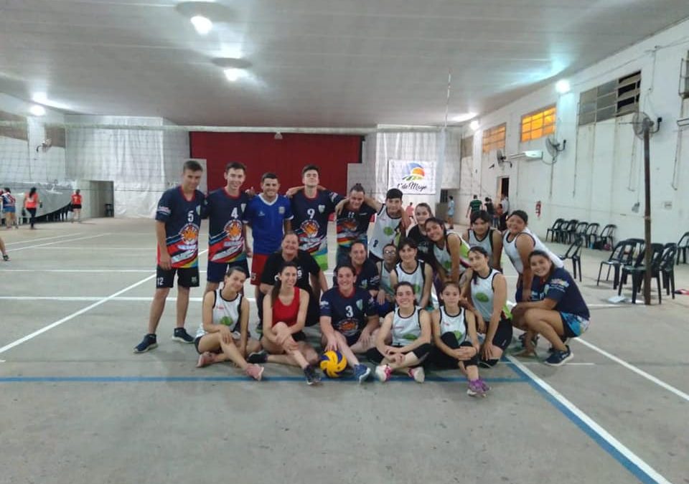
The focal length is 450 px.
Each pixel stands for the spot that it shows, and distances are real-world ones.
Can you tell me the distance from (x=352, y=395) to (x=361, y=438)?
0.55m

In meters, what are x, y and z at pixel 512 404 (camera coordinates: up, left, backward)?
(-1.07, -1.11, -2.94)

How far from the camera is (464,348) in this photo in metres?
3.32

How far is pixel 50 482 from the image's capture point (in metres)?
2.07

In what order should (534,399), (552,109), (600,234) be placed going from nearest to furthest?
(534,399) < (600,234) < (552,109)

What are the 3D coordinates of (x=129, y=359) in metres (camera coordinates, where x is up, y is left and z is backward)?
(-0.96, 1.75, -3.63)

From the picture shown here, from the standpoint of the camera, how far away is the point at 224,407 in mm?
2818

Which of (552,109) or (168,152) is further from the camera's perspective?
(168,152)

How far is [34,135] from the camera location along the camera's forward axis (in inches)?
679

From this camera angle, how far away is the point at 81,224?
17.4 meters

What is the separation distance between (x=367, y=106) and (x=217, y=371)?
1529cm

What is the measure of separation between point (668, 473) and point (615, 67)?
11860mm

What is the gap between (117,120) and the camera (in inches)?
802

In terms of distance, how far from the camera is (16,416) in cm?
266

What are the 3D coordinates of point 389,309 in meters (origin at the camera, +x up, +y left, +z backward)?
(-0.59, -0.39, -3.89)

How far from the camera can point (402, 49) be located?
10.8 m

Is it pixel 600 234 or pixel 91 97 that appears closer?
pixel 600 234

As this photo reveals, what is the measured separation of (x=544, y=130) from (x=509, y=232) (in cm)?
1230

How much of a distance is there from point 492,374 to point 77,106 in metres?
20.4

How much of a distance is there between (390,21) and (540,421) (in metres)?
8.66

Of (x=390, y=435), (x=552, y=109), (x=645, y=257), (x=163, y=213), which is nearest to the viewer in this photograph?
(x=390, y=435)

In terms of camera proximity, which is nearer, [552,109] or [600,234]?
[600,234]

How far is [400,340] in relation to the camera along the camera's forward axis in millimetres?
3512
